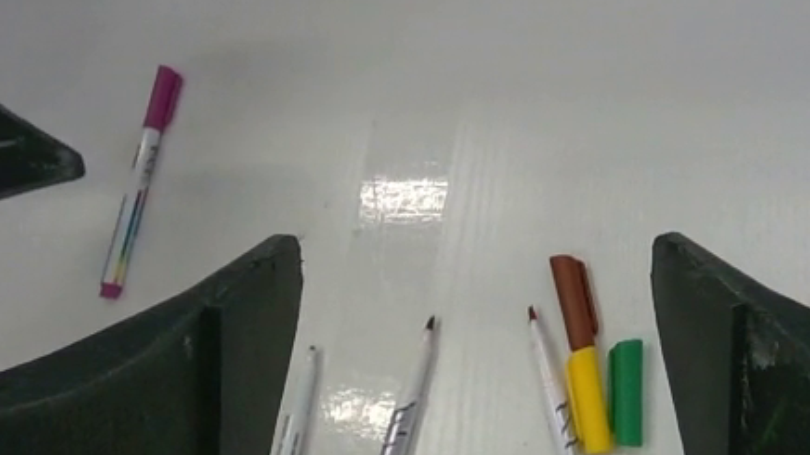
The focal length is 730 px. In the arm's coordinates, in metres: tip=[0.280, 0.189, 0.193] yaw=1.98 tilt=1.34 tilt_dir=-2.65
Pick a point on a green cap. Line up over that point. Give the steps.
Green cap: pixel (625, 390)
Spot straight below the gripper: (617, 377)
Gap right in the image: about 0.003 m
Gap up in the image: about -0.006 m
Image right, in the arm's axes = (cos(yaw), sin(yaw)) = (cos(1.98), sin(1.98)) = (-0.398, 0.917)
Image up, in the arm's axes = (-sin(yaw), cos(yaw)) = (-0.917, -0.398)
Move = gap right * image right + gap up * image up = 0.003 * (-0.398, 0.917) + (-0.006) * (-0.917, -0.398) = (0.004, 0.005) m
Target = tip + move = (0.280, 0.189) + (0.004, 0.005) = (0.284, 0.194) m
Length of the move = sqrt(0.004^2 + 0.005^2) = 0.006 m
Lined up before the move (within 0.02 m)? 0.006 < 0.02, so yes
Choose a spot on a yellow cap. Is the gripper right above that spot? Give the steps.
Yellow cap: pixel (587, 400)
Spot straight below the gripper: (617, 377)
Gap right in the image: about -0.012 m
Gap up in the image: about -0.008 m
Image right, in the arm's axes = (cos(yaw), sin(yaw)) = (cos(1.98), sin(1.98)) = (-0.398, 0.917)
Image up, in the arm's axes = (-sin(yaw), cos(yaw)) = (-0.917, -0.398)
Move = gap right * image right + gap up * image up = -0.012 * (-0.398, 0.917) + (-0.008) * (-0.917, -0.398) = (0.012, -0.008) m
Target = tip + move = (0.280, 0.189) + (0.012, -0.008) = (0.292, 0.181) m
Length of the move = sqrt(0.012^2 + (-0.008)^2) = 0.014 m
Lined up (within 0.02 m)? 0.014 < 0.02, so yes
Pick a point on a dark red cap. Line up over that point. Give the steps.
Dark red cap: pixel (573, 299)
Spot straight below the gripper: (617, 377)
Gap right in the image: about -0.015 m
Gap up in the image: about 0.033 m
Image right, in the arm's axes = (cos(yaw), sin(yaw)) = (cos(1.98), sin(1.98)) = (-0.398, 0.917)
Image up, in the arm's axes = (-sin(yaw), cos(yaw)) = (-0.917, -0.398)
Move = gap right * image right + gap up * image up = -0.015 * (-0.398, 0.917) + 0.033 * (-0.917, -0.398) = (-0.024, -0.027) m
Target = tip + move = (0.280, 0.189) + (-0.024, -0.027) = (0.256, 0.162) m
Length of the move = sqrt((-0.024)^2 + (-0.027)^2) = 0.036 m
Lined up before the move (within 0.02 m)? 0.036 >= 0.02, so no
